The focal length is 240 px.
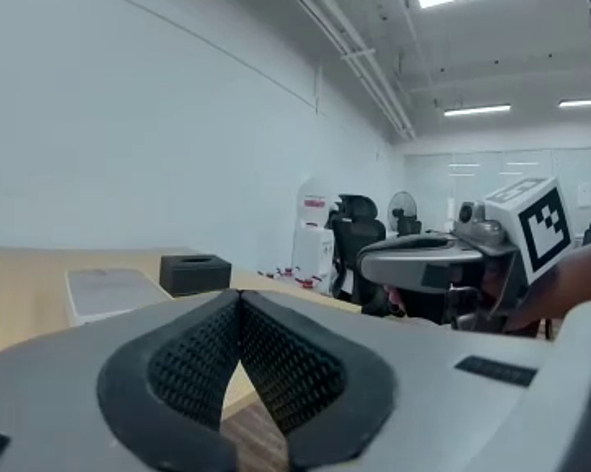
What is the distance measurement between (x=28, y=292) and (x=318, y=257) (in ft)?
6.59

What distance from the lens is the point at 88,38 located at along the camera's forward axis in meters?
0.64

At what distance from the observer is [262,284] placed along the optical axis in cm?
95.4

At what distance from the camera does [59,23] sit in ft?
1.63

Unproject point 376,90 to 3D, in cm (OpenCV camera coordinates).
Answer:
(118.1, -187.0, 293.0)

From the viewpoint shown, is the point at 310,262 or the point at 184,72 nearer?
the point at 184,72

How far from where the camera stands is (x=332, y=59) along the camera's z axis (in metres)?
2.69

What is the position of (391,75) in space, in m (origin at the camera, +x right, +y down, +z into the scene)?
(1.740, -2.539, 3.529)

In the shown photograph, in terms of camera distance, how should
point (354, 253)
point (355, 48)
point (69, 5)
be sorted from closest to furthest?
point (69, 5) → point (354, 253) → point (355, 48)

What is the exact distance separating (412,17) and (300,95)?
2.12 meters

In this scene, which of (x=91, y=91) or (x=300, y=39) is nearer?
(x=91, y=91)

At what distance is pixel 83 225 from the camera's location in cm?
87.6

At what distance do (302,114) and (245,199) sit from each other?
3.691 feet

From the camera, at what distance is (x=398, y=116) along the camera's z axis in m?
3.88

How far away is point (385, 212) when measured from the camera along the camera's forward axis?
16.210 ft

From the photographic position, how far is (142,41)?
863mm

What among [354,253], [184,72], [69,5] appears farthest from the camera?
[354,253]

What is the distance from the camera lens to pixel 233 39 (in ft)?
4.51

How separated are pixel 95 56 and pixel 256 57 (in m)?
1.28

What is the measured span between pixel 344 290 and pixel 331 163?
1.61m

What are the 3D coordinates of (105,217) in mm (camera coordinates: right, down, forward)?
(-894, -45, 955)

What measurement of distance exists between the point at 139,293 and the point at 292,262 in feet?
6.35
